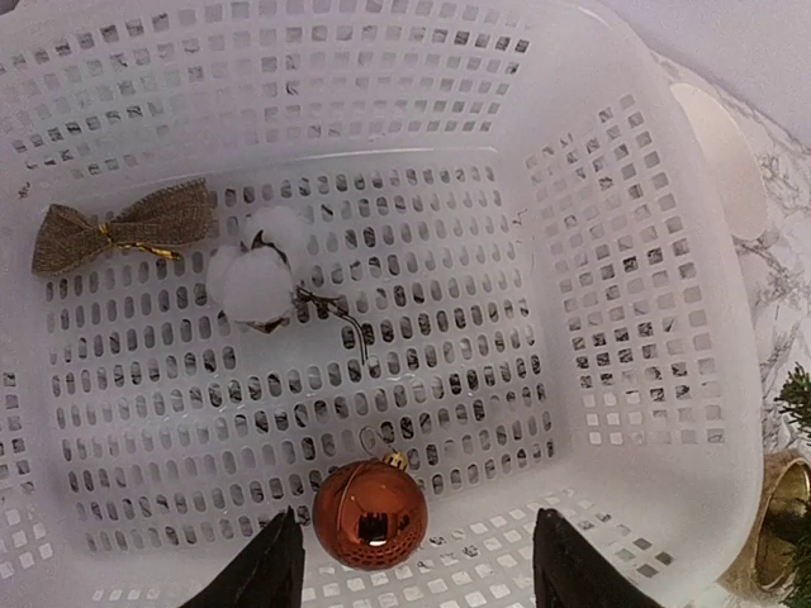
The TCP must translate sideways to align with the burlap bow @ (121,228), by 0.14m left.
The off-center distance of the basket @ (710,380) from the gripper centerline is 0.12m right.
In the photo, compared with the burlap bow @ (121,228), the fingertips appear lower.
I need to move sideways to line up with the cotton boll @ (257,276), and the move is 0.06m left.
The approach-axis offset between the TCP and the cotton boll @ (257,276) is 0.09m.
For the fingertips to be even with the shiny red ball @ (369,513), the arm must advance 0.05m.
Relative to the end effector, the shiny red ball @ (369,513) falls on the left.
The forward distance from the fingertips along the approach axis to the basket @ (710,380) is 0.06m.
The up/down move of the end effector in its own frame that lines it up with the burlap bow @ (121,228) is 0.05m up.
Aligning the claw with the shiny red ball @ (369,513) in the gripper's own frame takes 0.02m left and 0.05m down.
